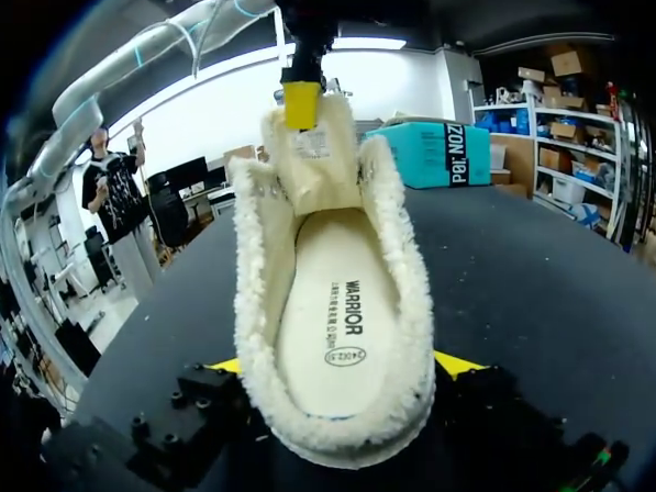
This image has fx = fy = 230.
<question>How far off is the pale insole at (335, 311) from whoever took this picture in centimetres? Reply in plain English.</question>
<answer>Depth: 11.1 cm.</answer>
<question>I'm wondering how far the spot at pixel (291, 76) is from the pale insole at (335, 311). (Unit: centimetres) Reply in plain English.</question>
<answer>Approximately 13.6 cm.</answer>
<question>Camera-to-spot at pixel (226, 137) range in centimetres? Reply in plain English.</question>
<answer>Somewhere near 282.5 cm.</answer>
<question>Quick one: the spot at pixel (211, 353) nearer the lens than the spot at pixel (291, 76)? Return a boolean.</question>
<answer>false</answer>
<question>Distance of the spot at pixel (456, 293) from the lens in centimetres? Reply in plain English.</question>
<answer>It's roughly 14.1 cm from the lens.</answer>
